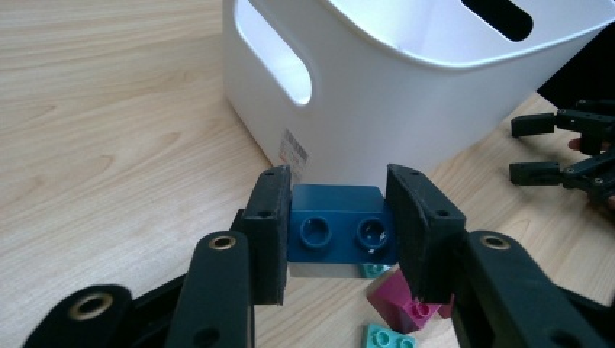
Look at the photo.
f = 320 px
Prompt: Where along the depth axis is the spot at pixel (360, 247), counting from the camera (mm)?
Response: Approx. 93 millimetres

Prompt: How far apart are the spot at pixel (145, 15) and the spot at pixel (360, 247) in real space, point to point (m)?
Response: Approx. 0.35 metres

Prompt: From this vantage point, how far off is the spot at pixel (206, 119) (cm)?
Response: Approx. 27 centimetres

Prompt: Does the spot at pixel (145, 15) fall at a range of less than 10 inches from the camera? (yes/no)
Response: No

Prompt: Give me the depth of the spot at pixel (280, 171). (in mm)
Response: Approx. 103 millimetres

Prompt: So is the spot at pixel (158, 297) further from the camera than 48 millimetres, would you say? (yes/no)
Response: Yes

